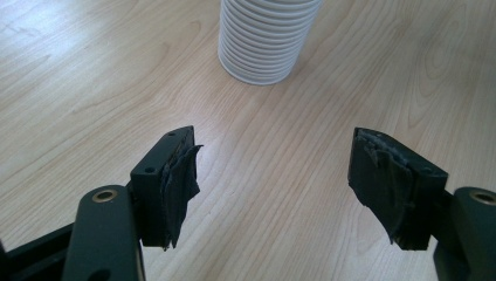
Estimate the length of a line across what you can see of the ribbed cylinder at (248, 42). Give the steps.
Actual size ≈ 6.8 cm
Endpoints: (219, 42), (303, 42)
Size in pixels = 303 − 219 = 84 px
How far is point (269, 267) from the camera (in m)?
0.160
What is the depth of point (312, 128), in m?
0.213
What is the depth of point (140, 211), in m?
0.071
